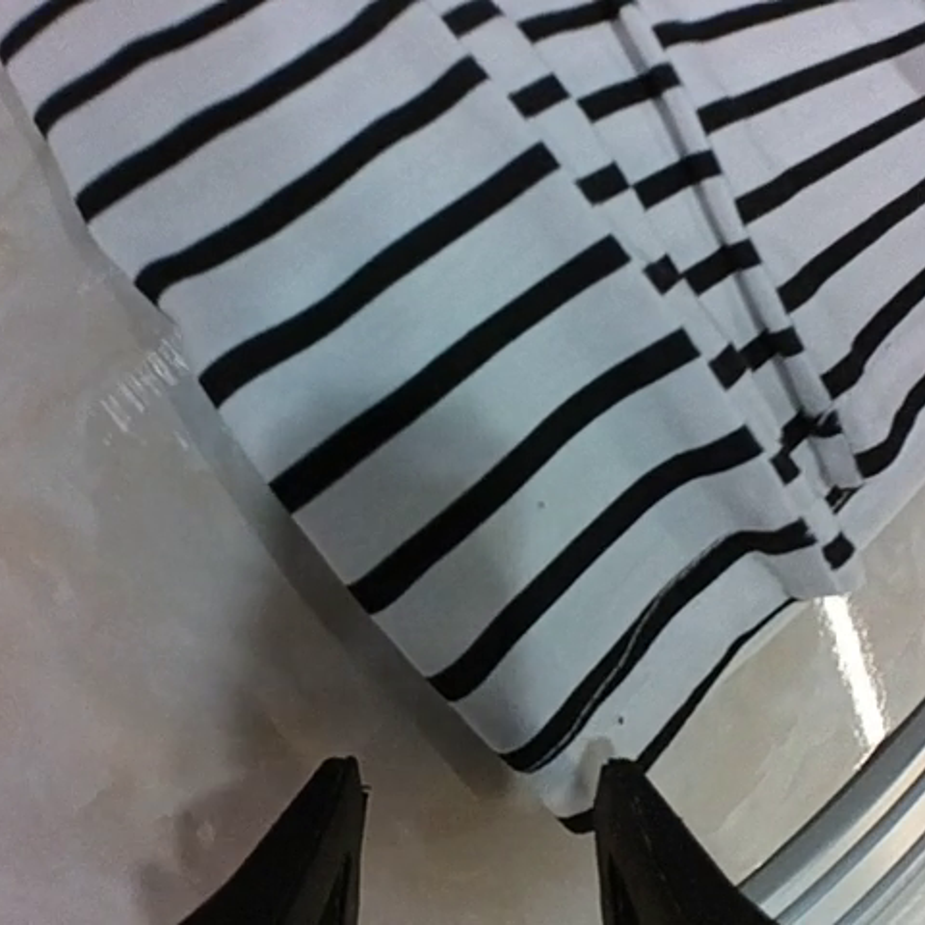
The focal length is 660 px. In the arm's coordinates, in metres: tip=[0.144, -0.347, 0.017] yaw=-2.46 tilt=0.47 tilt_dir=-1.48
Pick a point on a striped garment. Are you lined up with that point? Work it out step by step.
Striped garment: at (565, 299)
Spot straight below the gripper: (453, 744)
Offset right in the image ≈ 0.016 m
Offset up in the image ≈ 0.077 m
Image right, in the arm's axes = (cos(yaw), sin(yaw)) = (cos(-2.46), sin(-2.46)) = (-0.777, -0.630)
Image up, in the arm's axes = (-sin(yaw), cos(yaw)) = (0.630, -0.777)
Move = offset right · image right + offset up · image up = 0.016 · (-0.777, -0.630) + 0.077 · (0.630, -0.777) = (0.036, -0.070) m
Goal = tip + move = (0.144, -0.347) + (0.036, -0.070) = (0.180, -0.417) m
Distance to move = √(0.036² + (-0.070)²) = 0.079 m
Lined up (within 0.02 m)? 0.079 ≥ 0.02, so no
